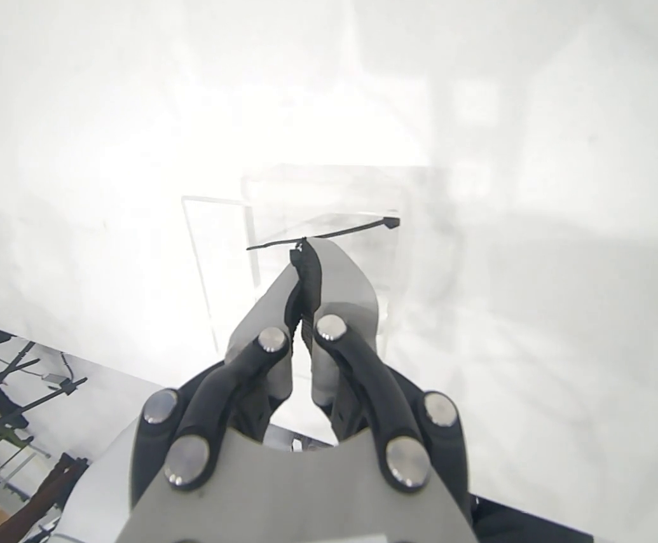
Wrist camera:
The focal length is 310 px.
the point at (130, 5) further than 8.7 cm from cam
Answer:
Yes
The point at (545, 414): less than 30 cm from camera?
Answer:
Yes
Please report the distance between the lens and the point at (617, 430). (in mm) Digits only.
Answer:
162
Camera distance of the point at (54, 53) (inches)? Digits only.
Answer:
5.6
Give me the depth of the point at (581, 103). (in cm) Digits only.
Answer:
10.3
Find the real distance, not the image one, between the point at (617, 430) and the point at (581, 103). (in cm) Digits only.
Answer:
16.5
